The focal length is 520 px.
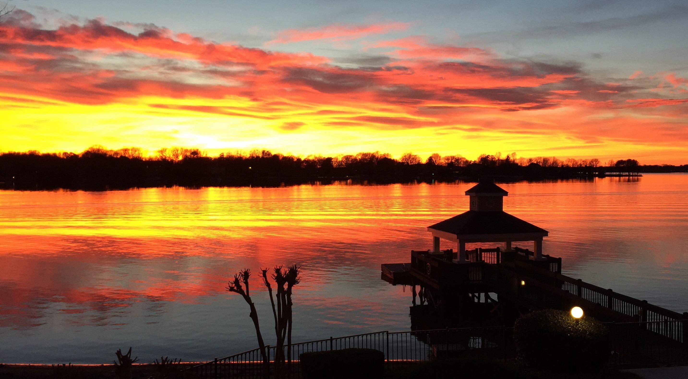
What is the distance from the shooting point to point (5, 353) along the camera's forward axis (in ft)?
74.3

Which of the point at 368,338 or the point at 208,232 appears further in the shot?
the point at 208,232

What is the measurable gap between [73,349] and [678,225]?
7690 cm

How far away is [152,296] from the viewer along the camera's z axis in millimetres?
33469

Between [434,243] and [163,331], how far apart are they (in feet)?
50.5

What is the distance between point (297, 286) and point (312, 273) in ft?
14.0

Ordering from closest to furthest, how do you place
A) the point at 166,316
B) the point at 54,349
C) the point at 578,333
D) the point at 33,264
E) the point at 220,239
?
the point at 578,333 < the point at 54,349 < the point at 166,316 < the point at 33,264 < the point at 220,239

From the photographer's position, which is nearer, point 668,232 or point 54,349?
point 54,349

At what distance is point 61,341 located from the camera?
24297 mm

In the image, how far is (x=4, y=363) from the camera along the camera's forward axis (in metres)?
21.2

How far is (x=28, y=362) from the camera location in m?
21.5

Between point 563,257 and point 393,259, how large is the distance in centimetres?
1553

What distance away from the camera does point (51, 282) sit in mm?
37281

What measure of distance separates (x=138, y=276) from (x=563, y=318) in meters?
34.7

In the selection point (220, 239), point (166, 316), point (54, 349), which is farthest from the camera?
point (220, 239)

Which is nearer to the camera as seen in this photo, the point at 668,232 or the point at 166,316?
the point at 166,316

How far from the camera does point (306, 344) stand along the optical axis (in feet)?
76.1

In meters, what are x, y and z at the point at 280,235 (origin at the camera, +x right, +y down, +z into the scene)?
(-8.00, 5.82, 65.00)

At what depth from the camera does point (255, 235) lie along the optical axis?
6562 cm

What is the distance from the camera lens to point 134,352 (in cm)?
2320

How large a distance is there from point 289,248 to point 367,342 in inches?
1200

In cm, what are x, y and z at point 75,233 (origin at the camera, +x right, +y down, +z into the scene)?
(-3358, 555, 6462)

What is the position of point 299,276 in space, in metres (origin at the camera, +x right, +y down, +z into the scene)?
(-3.37, 6.54, 38.88)
